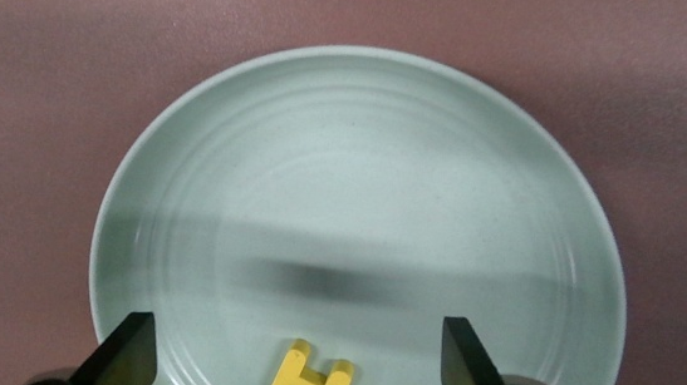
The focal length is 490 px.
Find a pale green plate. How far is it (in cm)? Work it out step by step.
Pixel: (364, 139)
Opposite edges: (92, 249), (617, 249)
Size in the image = 617 - 92 = 525 px
Actual size: about 19.0 cm
Depth = focal length * actual size / size in the image = 490 * 19.0 / 525 = 17.7 cm
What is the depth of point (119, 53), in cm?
20.3
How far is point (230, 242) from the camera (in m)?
0.21
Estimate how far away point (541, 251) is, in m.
0.18
